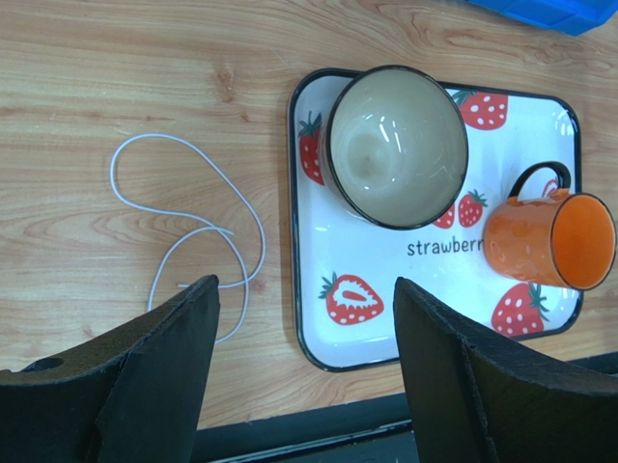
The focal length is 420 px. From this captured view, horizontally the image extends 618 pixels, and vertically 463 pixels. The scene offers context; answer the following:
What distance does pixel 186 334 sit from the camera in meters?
0.106

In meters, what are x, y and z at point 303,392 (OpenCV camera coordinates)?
(-0.005, 0.144, 0.371)

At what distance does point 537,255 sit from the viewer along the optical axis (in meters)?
0.376

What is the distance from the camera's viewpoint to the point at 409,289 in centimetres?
12.7

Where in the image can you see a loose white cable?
[180,213]

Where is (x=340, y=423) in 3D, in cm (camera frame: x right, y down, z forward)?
(2.9, 18.1, 38.9)

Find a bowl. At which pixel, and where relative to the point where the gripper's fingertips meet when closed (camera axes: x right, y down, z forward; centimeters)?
[393, 145], offset (7.8, -9.8, 23.0)

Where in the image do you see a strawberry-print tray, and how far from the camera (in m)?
(557, 116), 0.473 m

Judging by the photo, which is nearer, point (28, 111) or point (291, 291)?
point (28, 111)

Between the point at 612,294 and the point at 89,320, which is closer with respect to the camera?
the point at 89,320

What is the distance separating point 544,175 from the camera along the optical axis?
18.55 inches

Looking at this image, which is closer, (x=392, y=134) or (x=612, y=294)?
(x=392, y=134)

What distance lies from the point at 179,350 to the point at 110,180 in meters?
0.253

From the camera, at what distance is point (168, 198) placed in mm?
329

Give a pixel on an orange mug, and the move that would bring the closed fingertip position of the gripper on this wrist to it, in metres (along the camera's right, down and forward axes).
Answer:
(547,236), offset (0.210, -0.015, 0.213)

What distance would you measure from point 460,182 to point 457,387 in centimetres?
29.0

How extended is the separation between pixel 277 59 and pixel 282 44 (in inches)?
0.55

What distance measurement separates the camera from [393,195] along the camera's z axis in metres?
0.371

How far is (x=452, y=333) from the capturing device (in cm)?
9.2

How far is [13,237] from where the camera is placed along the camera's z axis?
0.291 metres

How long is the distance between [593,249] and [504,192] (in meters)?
0.101
